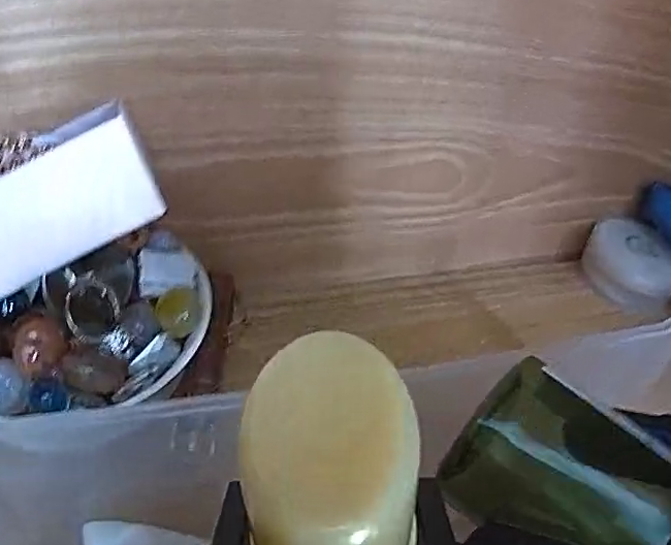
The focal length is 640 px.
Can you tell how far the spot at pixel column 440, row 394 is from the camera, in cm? Looks like 18.8 cm.
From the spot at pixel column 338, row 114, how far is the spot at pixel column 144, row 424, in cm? I get 16.7 cm.
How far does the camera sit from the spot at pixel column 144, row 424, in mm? The depth is 157 mm.
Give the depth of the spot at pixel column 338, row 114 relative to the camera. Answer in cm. 27.3 cm from the camera.
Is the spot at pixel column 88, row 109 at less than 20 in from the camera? Yes.
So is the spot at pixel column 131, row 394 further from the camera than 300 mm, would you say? No.
